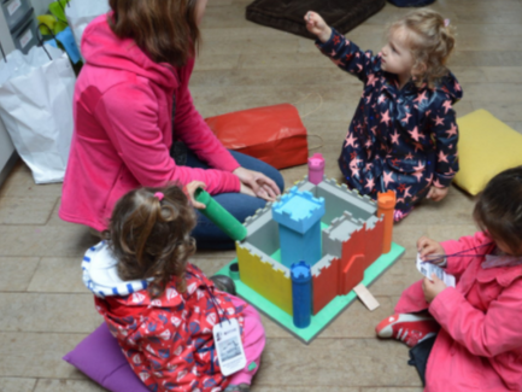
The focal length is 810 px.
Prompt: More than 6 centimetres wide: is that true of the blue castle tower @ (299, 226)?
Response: Yes

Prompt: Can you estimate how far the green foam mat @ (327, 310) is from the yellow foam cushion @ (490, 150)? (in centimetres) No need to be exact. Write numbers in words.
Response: Ninety-six centimetres

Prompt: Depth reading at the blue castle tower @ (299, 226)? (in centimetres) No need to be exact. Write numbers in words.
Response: Two hundred thirty-seven centimetres

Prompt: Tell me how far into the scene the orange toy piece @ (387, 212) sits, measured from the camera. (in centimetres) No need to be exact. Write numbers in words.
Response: Two hundred fifty-nine centimetres

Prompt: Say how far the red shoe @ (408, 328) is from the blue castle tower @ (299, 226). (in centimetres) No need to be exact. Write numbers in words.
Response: Forty-five centimetres

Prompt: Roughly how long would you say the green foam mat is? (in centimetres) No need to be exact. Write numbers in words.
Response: Forty-nine centimetres

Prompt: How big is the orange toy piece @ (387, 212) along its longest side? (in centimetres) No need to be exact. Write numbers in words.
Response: Nineteen centimetres

